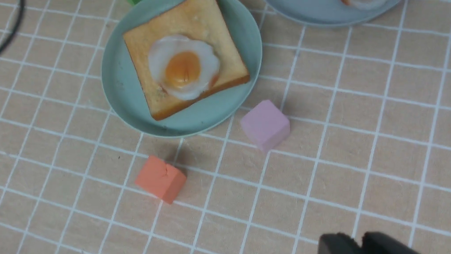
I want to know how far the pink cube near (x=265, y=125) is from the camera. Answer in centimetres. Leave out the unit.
39.5
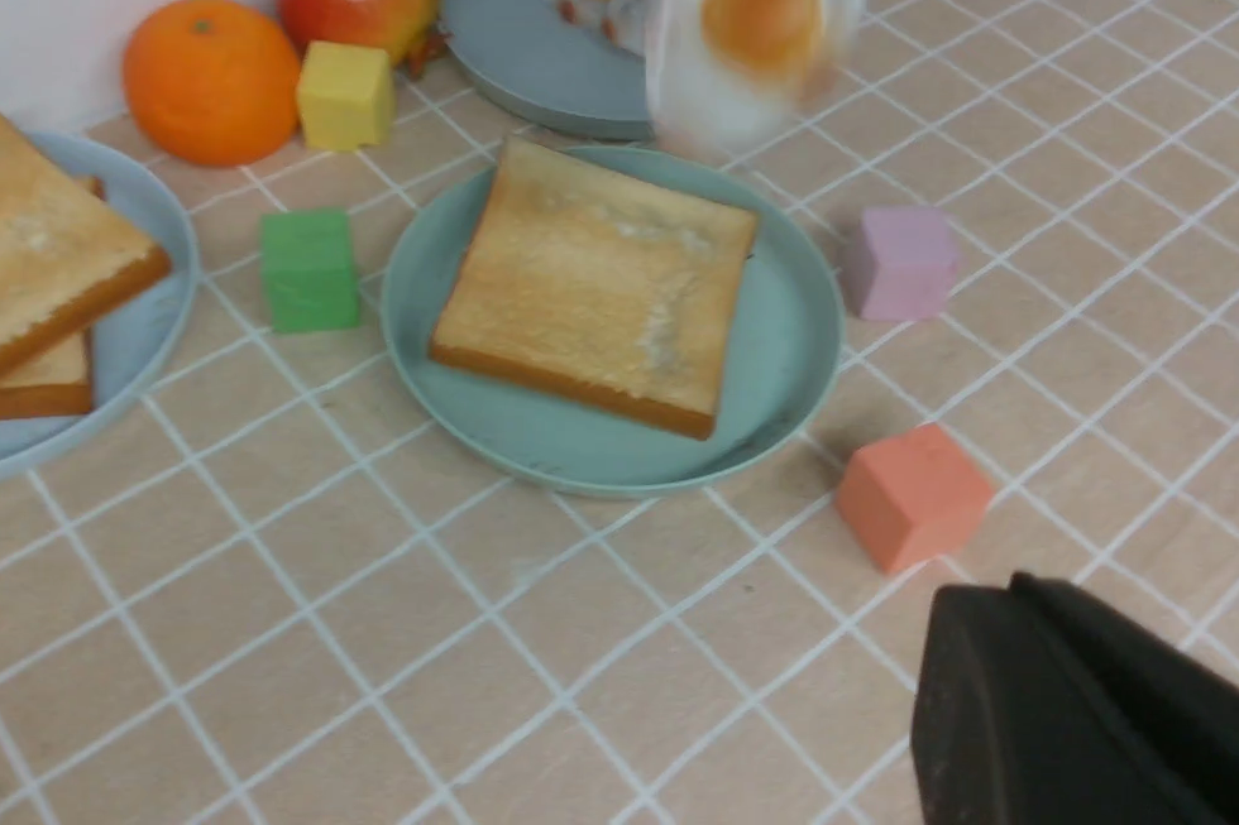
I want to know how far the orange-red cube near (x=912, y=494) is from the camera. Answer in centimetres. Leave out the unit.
38.9
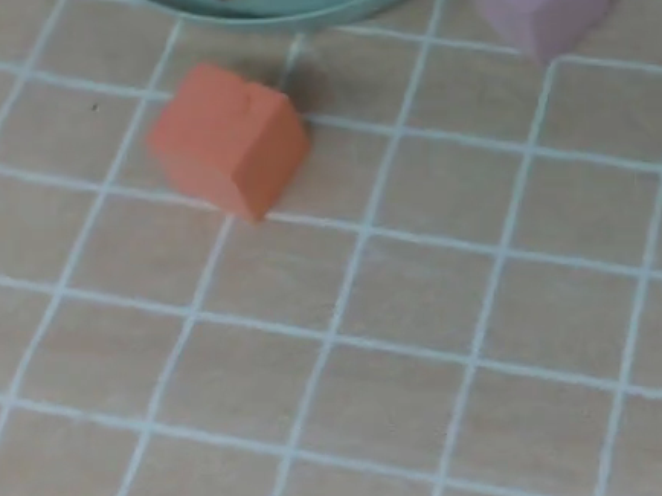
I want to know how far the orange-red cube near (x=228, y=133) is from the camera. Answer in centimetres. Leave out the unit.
45.9
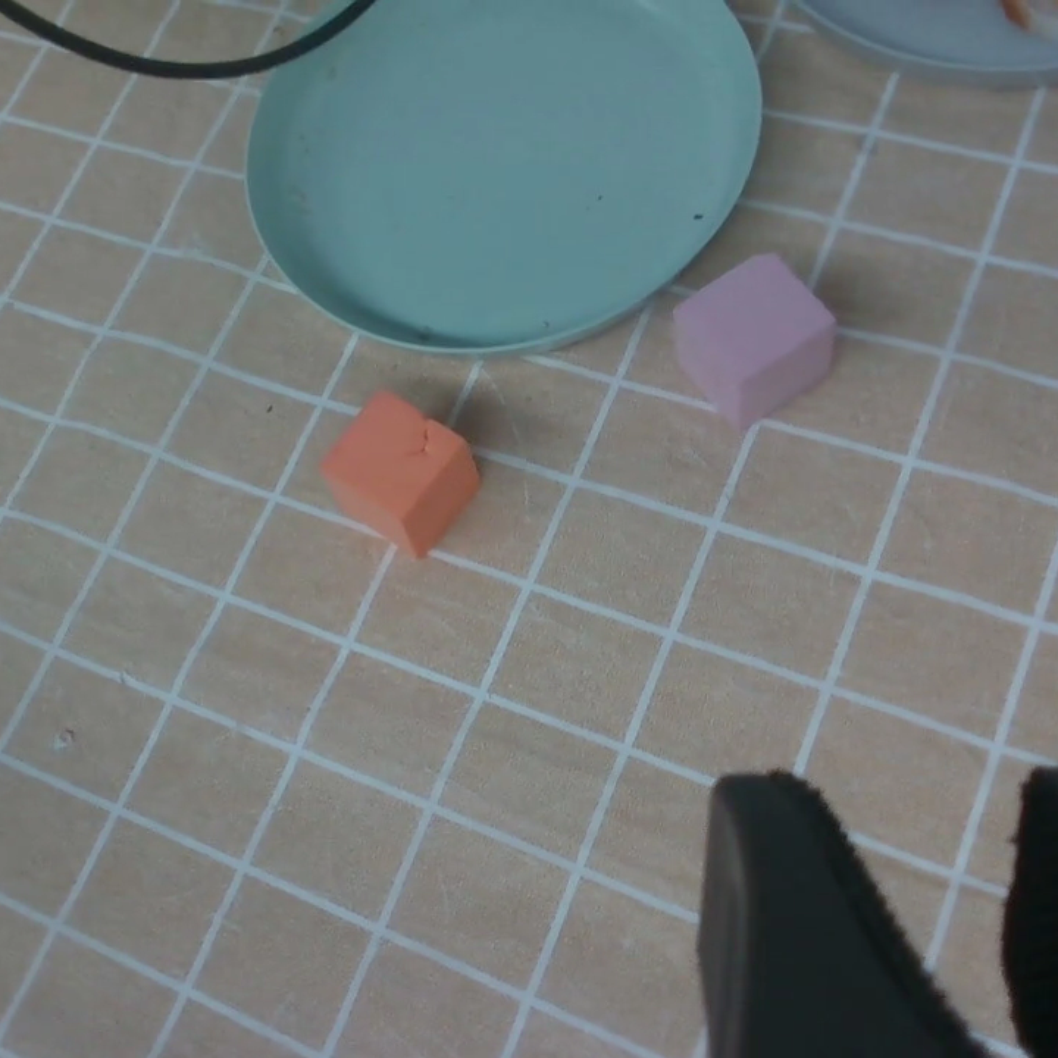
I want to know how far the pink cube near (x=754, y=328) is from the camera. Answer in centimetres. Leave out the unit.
41.6
